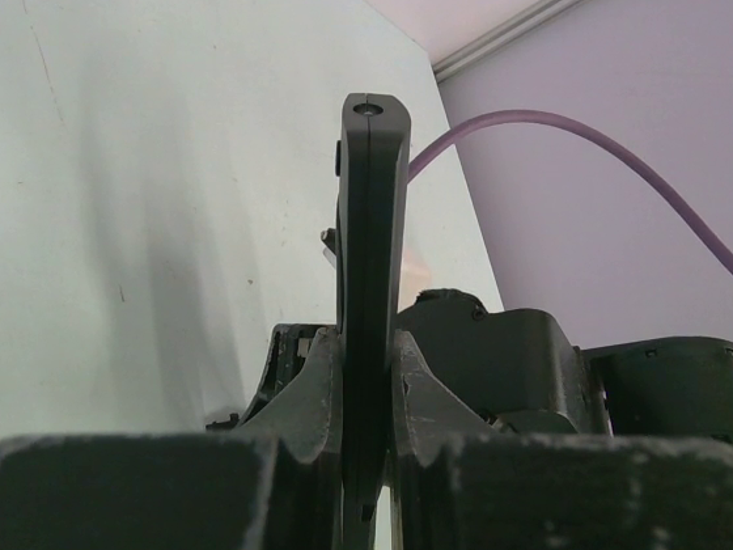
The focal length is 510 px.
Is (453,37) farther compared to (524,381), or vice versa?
(453,37)

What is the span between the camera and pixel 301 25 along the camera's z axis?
0.576 metres

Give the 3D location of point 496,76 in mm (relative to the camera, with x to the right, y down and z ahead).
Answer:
(233, -355, 903)

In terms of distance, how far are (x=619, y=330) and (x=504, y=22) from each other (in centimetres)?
55.1

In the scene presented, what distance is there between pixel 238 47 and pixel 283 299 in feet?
0.795

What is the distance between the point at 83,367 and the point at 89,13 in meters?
0.244

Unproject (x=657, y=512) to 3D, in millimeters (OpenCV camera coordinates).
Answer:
(19, 15, 32)

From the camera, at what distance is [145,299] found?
0.319 meters

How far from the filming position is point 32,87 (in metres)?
0.303

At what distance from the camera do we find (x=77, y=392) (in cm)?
27.0

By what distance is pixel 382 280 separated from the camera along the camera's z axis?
98mm

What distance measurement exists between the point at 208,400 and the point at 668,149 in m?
0.734

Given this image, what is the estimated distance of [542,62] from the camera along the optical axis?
85.5 centimetres

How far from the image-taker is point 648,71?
2.491ft

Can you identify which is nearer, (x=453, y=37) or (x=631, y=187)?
(x=631, y=187)

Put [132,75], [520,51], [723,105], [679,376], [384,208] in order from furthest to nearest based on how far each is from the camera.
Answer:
[520,51] → [723,105] → [132,75] → [679,376] → [384,208]

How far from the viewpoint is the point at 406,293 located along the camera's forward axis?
0.572m

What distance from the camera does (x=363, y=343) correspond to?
0.104 metres

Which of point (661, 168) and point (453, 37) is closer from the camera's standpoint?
point (661, 168)

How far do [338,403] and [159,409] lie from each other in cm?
24.4

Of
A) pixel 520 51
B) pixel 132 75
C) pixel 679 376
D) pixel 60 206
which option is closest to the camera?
pixel 679 376

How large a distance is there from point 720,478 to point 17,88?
0.366m

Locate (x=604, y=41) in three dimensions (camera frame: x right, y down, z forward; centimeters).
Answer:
(37.9, -37.3, 79.8)
